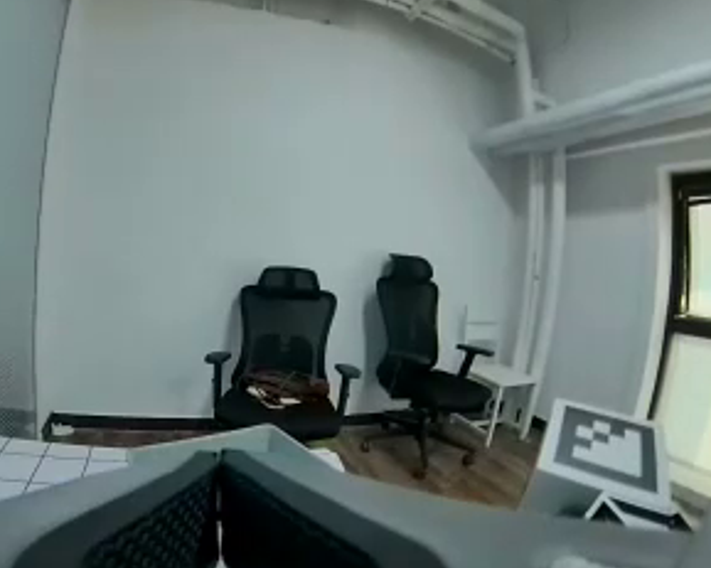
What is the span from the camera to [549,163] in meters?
2.605

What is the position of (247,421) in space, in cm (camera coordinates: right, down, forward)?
(-39.4, 54.3, 136.2)

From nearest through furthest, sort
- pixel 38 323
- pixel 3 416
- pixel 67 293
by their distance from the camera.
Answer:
pixel 3 416, pixel 38 323, pixel 67 293

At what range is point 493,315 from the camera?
2.888 m

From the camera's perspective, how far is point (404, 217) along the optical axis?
2.473 m

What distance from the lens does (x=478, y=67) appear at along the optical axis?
9.122 feet

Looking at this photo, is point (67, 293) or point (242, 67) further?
point (242, 67)

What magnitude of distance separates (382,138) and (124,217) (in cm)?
165.5

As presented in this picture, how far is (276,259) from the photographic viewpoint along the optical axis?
208.5cm

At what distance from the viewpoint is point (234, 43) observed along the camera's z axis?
1.880 meters

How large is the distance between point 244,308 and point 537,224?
208.1 centimetres

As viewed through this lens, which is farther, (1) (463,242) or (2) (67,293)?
(1) (463,242)

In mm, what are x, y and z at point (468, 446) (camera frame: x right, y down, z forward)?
(712, 959, 2250)

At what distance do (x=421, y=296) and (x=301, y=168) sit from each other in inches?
42.45

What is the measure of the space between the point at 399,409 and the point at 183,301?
1.584 m

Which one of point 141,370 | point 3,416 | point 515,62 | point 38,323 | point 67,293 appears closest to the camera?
point 3,416

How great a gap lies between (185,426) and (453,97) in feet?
9.359

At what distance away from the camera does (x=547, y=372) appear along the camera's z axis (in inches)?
105.90

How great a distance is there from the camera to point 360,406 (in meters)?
2.416

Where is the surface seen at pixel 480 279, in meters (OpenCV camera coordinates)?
(0.911, -0.032, 2.814)

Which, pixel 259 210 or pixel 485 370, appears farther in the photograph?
pixel 485 370

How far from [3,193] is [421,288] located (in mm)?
2259

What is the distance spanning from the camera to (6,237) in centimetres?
92.7
